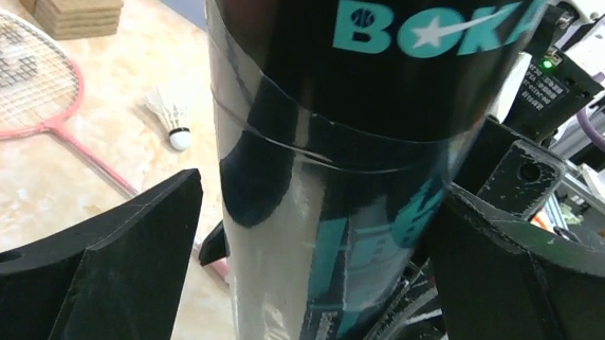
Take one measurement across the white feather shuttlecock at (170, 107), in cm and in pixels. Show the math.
True size ≈ 7.9 cm
Opposite edges: (157, 87), (191, 140)
Size in pixels = √((191 − 157)² + (140 − 87)²) = 63 px
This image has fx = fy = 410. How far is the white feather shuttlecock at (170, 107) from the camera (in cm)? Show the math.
Distance = focal length × true size ÷ size in pixels = 410 × 7.9 ÷ 63 = 51.4 cm
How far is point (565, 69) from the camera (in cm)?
22.8
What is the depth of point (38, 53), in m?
0.513
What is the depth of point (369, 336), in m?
0.144
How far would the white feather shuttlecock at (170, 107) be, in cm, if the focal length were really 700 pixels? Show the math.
Distance = focal length × true size ÷ size in pixels = 700 × 7.9 ÷ 63 = 87.8 cm
